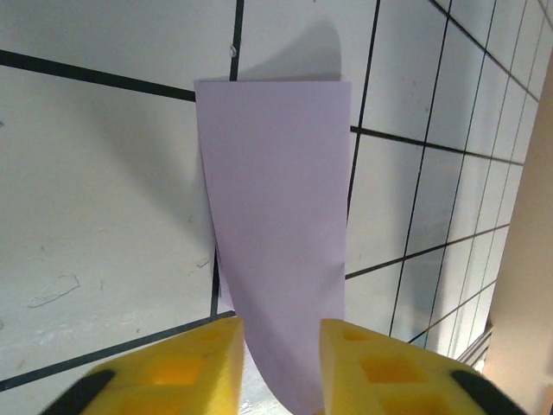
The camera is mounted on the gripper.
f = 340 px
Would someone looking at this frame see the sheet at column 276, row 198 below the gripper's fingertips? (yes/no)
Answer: no
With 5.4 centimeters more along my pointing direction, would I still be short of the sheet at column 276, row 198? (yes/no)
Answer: yes
